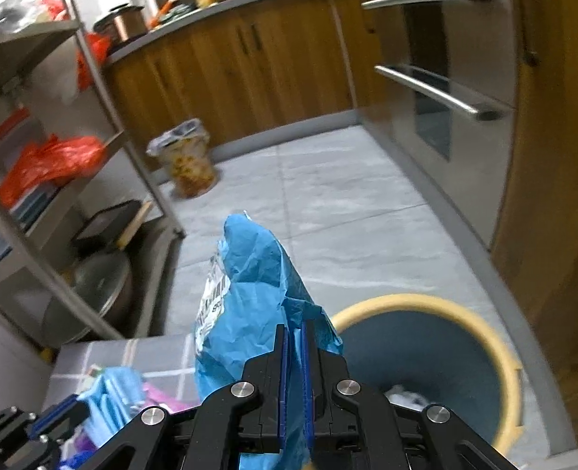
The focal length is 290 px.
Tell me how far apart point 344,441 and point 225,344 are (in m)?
0.09

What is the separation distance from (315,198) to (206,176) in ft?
1.78

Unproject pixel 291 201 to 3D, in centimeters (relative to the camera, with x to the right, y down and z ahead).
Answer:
(1.0, -11.9, 103.2)

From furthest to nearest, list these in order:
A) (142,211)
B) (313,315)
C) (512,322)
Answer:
(142,211) > (512,322) > (313,315)

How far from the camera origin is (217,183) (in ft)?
4.33

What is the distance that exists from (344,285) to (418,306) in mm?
383

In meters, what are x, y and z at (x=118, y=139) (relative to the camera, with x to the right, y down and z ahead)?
(-0.503, -0.291, 0.719)

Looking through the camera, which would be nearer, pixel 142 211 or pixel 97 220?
pixel 142 211

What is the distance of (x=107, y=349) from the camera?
0.43 m

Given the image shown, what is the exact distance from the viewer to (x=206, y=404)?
66mm

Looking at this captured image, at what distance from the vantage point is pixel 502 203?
1.379 feet

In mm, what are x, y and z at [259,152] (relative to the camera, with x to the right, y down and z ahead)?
(-153, -426, 1452)

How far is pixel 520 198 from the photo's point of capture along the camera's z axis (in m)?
0.36

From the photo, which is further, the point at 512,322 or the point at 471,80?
the point at 512,322

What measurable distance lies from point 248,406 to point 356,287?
2.105ft

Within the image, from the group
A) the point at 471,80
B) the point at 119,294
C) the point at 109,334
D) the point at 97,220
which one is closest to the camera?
the point at 471,80

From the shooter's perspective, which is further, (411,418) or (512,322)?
(512,322)

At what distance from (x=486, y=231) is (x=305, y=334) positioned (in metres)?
0.57

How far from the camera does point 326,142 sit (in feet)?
4.41

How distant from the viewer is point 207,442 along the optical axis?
5.3cm

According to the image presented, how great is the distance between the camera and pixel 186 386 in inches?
13.54

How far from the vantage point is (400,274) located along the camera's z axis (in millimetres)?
673

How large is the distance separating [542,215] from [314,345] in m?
0.44
